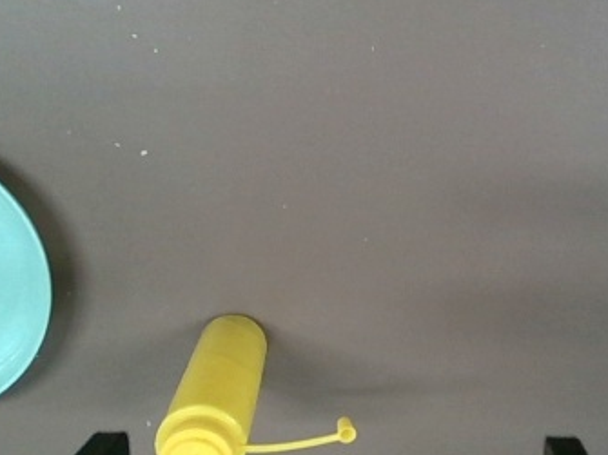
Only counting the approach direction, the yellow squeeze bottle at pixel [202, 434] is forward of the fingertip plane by 19.0 cm.
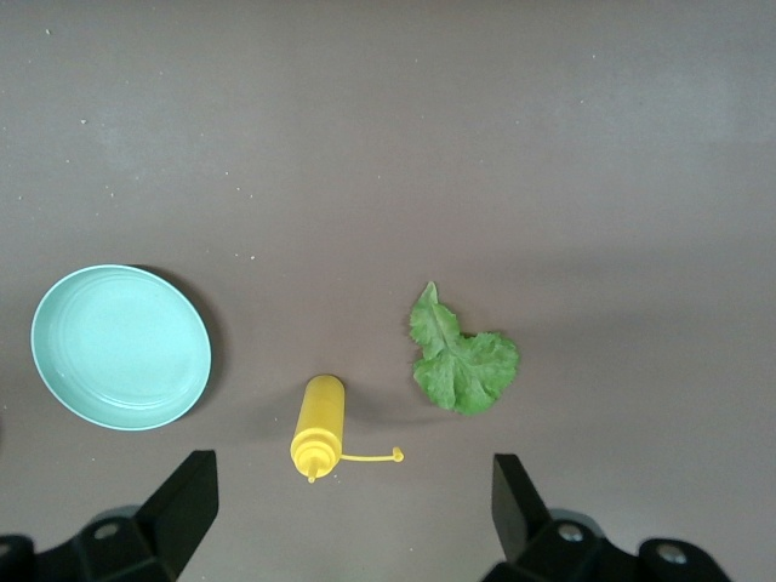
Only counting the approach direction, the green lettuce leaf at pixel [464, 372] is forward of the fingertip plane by 38.8 cm.
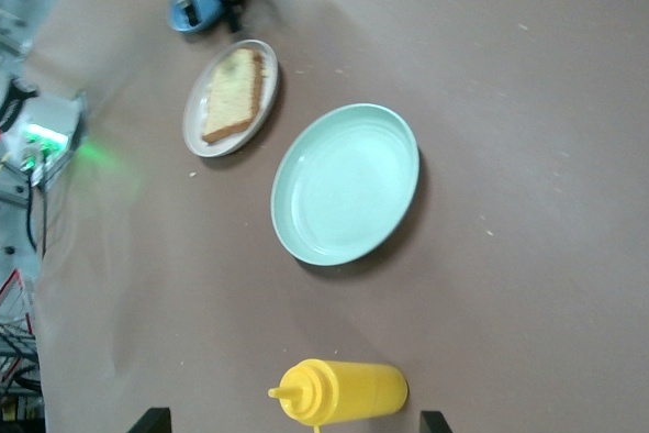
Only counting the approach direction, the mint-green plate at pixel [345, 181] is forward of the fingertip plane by 36.8 cm.
